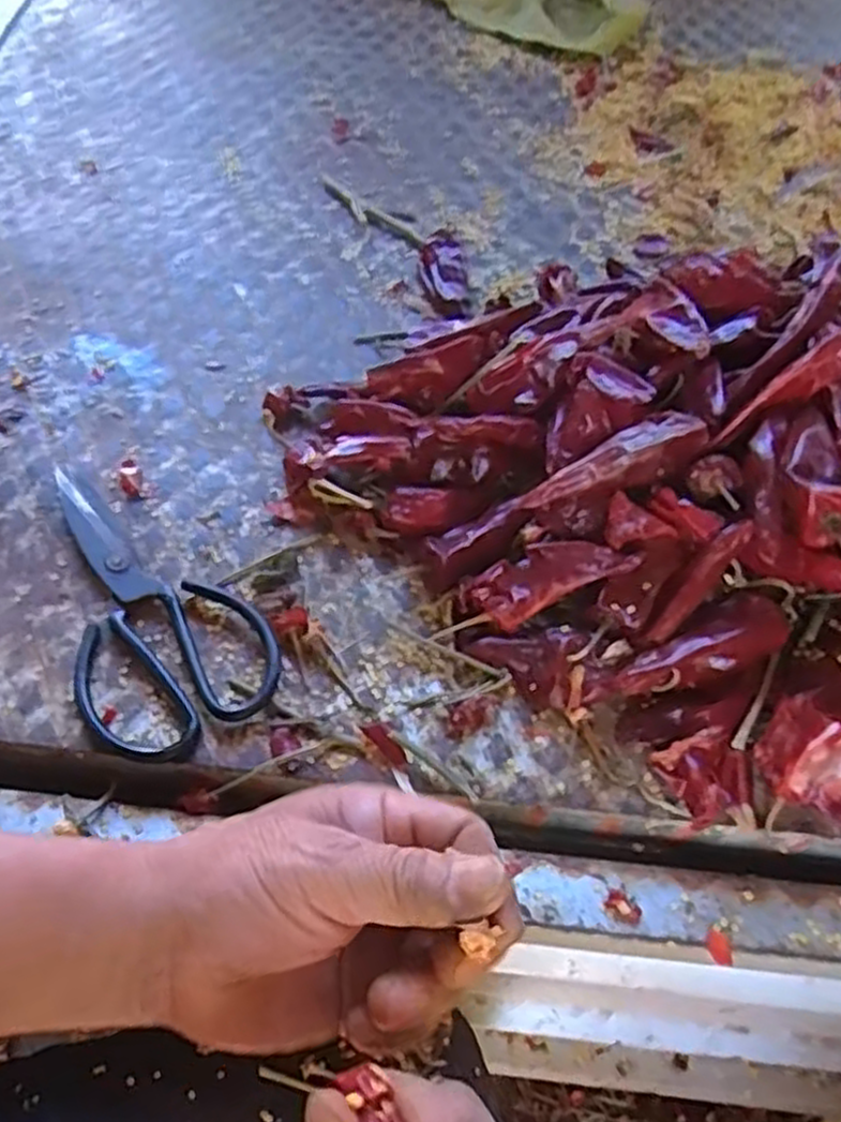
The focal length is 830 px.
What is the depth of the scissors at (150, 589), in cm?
43.7
